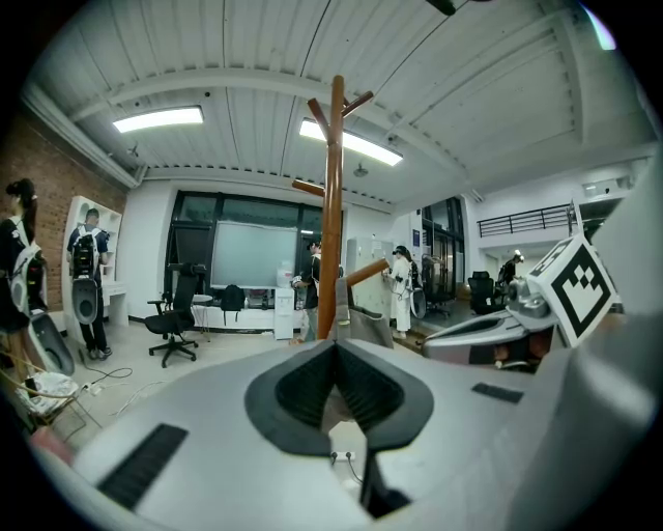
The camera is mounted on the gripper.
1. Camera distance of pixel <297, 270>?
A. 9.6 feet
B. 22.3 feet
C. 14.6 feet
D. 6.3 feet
A
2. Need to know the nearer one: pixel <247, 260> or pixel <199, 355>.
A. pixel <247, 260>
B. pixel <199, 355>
B
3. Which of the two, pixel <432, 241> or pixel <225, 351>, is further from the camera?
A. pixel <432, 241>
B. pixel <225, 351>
A
